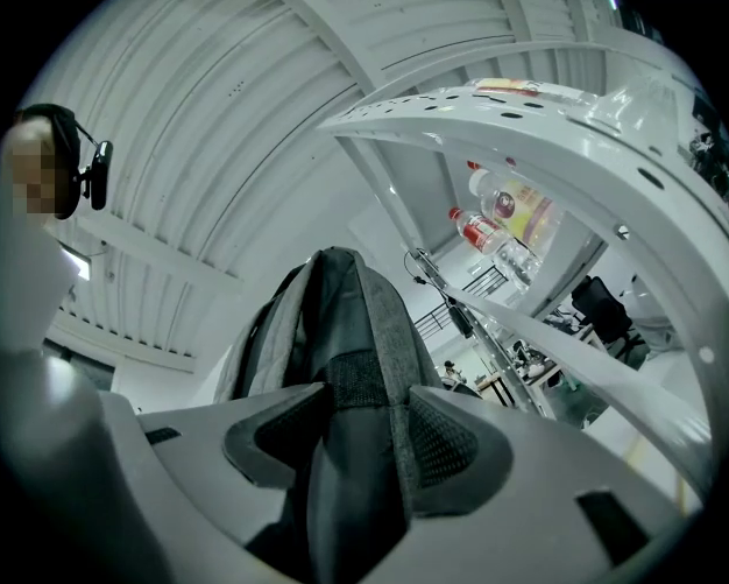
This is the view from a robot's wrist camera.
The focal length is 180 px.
<question>Pixel <247, 219> — depth? No need to be exact. Say it as you would aloud.</question>
<answer>One hundred twenty-two centimetres.</answer>
<question>Which sits closer to the camera, pixel <451, 332> or pixel <430, 224>, in this frame?</question>
<answer>Pixel <430, 224>.</answer>
<question>Tell me the distance from the viewpoint to pixel <508, 317>. No need to be exact. Say it as you would aloud.</question>
<answer>Twenty-two centimetres.</answer>
<question>For pixel <312, 210> and pixel <482, 219>, which is farther from the camera?</question>
<answer>Pixel <312, 210>.</answer>
<question>Depth to pixel <507, 212>, please. No need to be exact. Say it as you would aloud.</question>
<answer>Fifteen centimetres.</answer>
<question>Estimate, in the real 3D scene, the distance from pixel <430, 224> to pixel <312, 210>. No need to be exact. Say it as you would aloud.</question>
<answer>One hundred twelve centimetres.</answer>
